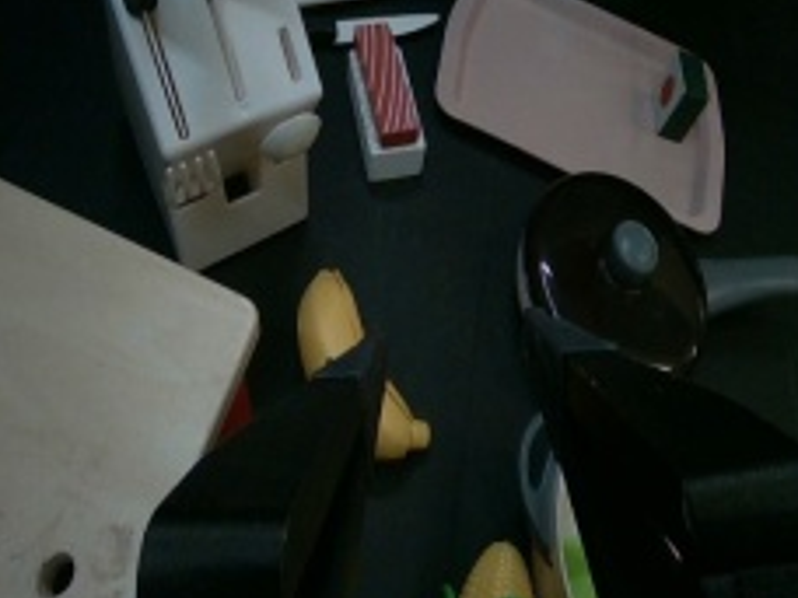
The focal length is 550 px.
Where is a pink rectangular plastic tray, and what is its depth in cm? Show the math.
Position in the image: (575, 99)
Opposite edges: (446, 27), (722, 155)
Apparent size = sqrt((722 - 446)^2 + (155 - 27)^2) = 304 px
Physical size ≈ 22.8 cm
Depth = focal length * physical size / apparent size = 550 * 22.8 / 304 = 41.2 cm
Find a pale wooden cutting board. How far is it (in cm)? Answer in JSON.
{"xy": [89, 386], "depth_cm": 18.2}
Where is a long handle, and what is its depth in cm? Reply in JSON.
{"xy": [764, 281], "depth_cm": 34.4}
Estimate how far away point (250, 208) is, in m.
0.298
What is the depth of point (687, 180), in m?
0.424
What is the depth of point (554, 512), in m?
0.227
